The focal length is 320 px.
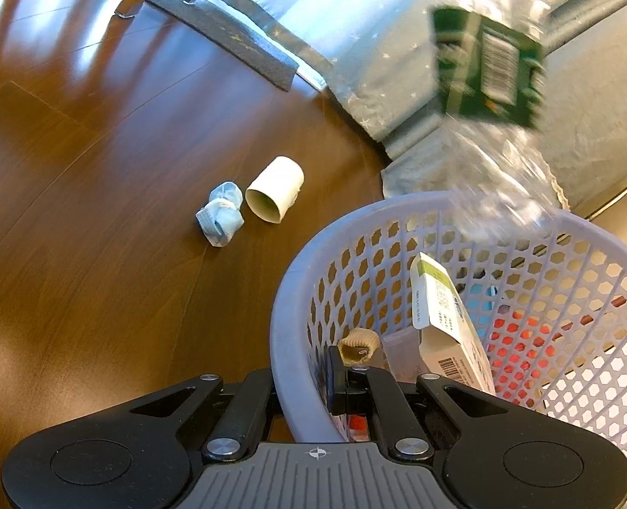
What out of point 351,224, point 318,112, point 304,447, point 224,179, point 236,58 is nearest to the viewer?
point 304,447

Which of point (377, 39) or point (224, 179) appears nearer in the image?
point (224, 179)

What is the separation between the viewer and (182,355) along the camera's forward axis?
0.18 metres

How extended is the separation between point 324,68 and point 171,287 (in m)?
1.03

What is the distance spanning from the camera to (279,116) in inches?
21.07

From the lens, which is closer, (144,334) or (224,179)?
(144,334)

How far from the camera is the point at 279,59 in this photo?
77.6cm

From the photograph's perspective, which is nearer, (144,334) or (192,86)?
(144,334)

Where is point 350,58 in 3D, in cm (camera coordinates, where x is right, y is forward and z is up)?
(15.4, 75.5, 77.9)

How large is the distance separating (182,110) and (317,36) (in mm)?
832

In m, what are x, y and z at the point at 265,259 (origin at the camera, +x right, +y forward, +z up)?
(-0.058, 0.297, -0.006)

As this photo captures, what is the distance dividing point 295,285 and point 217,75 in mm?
579

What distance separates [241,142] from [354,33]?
801mm

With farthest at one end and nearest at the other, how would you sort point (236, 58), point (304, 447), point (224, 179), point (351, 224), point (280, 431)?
point (236, 58) > point (224, 179) > point (280, 431) > point (351, 224) > point (304, 447)

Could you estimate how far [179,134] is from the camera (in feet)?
0.92

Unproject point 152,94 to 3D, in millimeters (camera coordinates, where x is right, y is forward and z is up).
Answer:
(-254, 270, 251)

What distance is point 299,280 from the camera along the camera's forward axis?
96mm

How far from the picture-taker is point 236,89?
0.46m

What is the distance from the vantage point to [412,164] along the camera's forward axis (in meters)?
0.75

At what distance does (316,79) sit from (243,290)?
1.05 metres

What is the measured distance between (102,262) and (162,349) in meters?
0.09

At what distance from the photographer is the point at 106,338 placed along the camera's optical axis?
134mm

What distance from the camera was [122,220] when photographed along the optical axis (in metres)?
0.18
